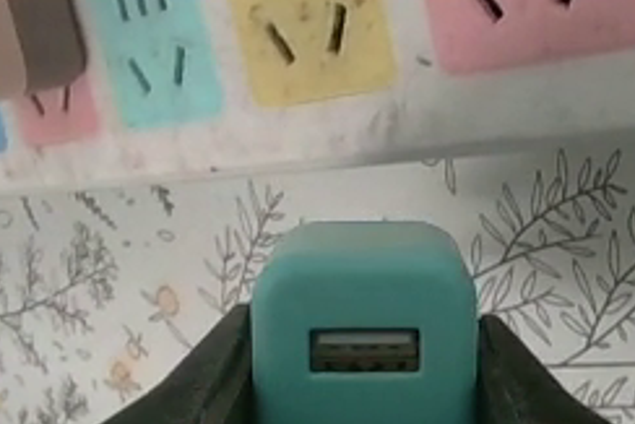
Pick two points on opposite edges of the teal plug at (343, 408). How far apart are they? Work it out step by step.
True span ≈ 2.5 cm
Edges: (258, 408), (474, 408)
Span in the image = 474 − 258 = 216 px
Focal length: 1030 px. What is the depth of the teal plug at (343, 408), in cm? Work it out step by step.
Depth = focal length × true span / span in the image = 1030 × 2.5 / 216 = 11.9 cm
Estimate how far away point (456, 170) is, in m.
0.19
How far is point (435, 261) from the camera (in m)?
0.12
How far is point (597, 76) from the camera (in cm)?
12.6
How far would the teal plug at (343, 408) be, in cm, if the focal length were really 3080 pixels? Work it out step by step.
Depth = focal length × true span / span in the image = 3080 × 2.5 / 216 = 35.6 cm
